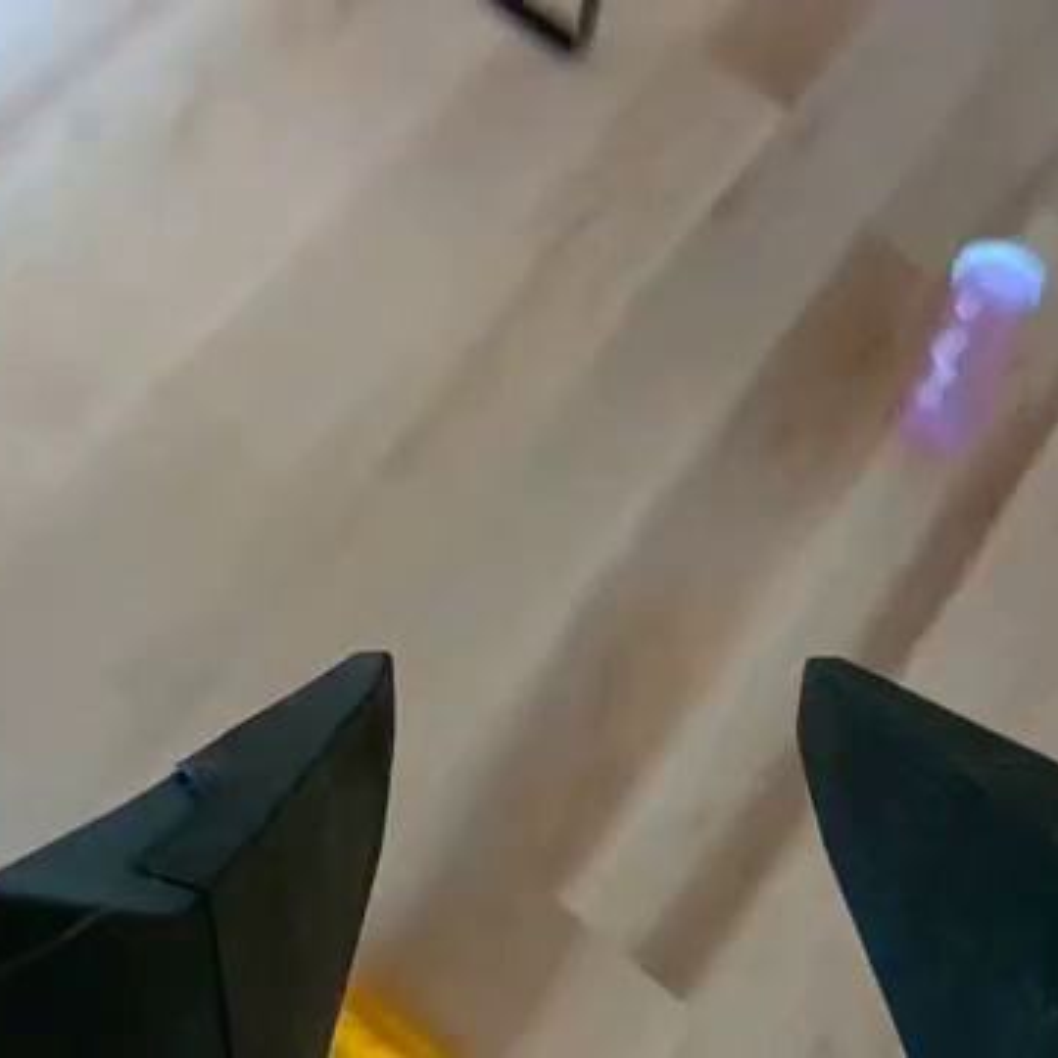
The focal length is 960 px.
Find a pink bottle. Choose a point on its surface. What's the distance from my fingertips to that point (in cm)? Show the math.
Where the fingertips would meet: pixel (617, 703), depth ~ 11.0 cm
Pink bottle: pixel (997, 295), depth ~ 29.8 cm
Ahead = object depth - fingertip depth = 29.8 - 11.0 = 18.8 cm
Right of the fingertips ~ 13.7 cm
Down from the fingertips ~ -9.5 cm
Total distance = sqrt(ahead**2 + right**2 + down**2) = sqrt(18.8**2 + 13.7**2 + (-9.5)**2) = 25.1 cm
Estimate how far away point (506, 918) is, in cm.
26.0
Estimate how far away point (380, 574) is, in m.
0.276
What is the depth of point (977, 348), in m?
0.310
